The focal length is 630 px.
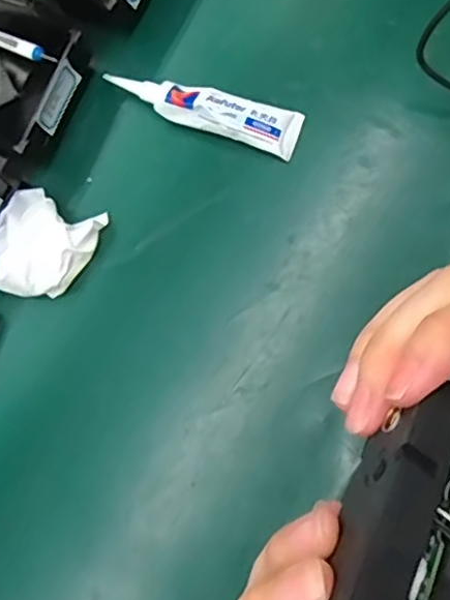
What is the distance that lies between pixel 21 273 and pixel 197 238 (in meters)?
0.129

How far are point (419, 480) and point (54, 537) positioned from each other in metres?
0.367

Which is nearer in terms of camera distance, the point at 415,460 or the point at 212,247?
the point at 415,460

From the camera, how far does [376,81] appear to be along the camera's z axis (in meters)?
0.473

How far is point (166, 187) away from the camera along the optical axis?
1.581ft

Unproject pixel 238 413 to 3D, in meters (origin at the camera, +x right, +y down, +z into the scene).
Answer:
(0.010, 0.078, 0.452)

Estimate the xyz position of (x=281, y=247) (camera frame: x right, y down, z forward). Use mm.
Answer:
(42, -39, 463)

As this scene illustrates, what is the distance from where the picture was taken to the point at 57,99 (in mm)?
469

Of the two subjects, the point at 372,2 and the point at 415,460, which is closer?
the point at 415,460

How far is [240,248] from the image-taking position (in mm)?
469

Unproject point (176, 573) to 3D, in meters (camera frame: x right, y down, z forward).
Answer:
(-0.031, 0.180, 0.445)

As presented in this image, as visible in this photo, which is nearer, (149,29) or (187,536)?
(187,536)

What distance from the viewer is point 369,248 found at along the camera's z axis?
454 mm

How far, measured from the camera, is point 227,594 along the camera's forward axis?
436 mm

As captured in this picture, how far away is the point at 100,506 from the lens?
46.0cm

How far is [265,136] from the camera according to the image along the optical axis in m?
0.463

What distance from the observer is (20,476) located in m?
0.471

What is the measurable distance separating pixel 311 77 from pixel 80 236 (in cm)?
21.4

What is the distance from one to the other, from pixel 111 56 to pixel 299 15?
0.155 metres

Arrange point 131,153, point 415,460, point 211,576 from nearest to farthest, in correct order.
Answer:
point 415,460 → point 211,576 → point 131,153

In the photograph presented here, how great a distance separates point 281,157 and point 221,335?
14.0cm

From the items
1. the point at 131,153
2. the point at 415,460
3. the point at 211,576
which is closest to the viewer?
the point at 415,460

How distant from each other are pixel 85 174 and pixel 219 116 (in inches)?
4.57
